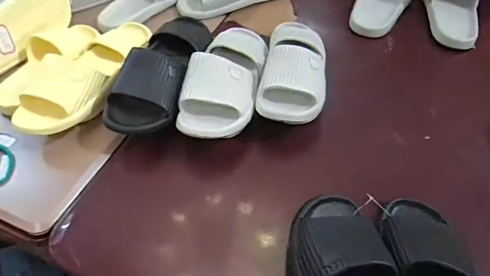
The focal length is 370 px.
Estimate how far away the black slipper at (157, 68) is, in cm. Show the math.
Opposite edges: (183, 17), (128, 133)
Real span across the line of sight ~ 22.0 cm
Apparent span = sqrt((183 - 128)**2 + (133 - 17)**2) = 128 px
Distance = focal length * real span / apparent span = 370 * 22.0 / 128 = 63.6 cm
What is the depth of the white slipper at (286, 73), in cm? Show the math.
Opposite edges: (290, 22), (290, 124)
Real span across the line of sight ~ 17.7 cm
Apparent span = 124 - 22 = 102 px
Distance = focal length * real span / apparent span = 370 * 17.7 / 102 = 64.2 cm
